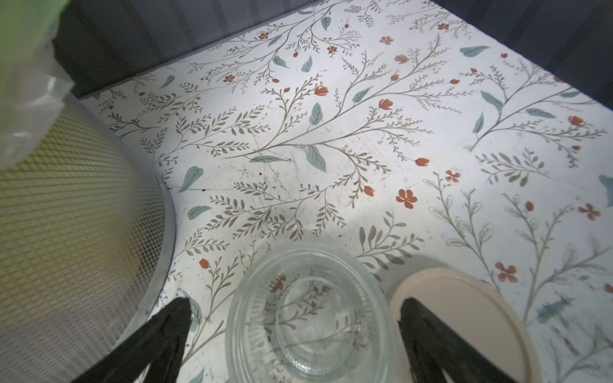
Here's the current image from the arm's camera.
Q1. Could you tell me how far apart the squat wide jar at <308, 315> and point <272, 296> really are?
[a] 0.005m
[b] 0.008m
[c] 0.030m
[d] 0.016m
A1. c

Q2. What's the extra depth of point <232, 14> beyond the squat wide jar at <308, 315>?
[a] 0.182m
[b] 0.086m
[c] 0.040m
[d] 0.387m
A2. a

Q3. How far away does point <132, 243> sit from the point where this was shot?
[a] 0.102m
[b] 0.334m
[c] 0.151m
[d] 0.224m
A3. c

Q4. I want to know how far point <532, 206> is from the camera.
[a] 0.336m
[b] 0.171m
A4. b

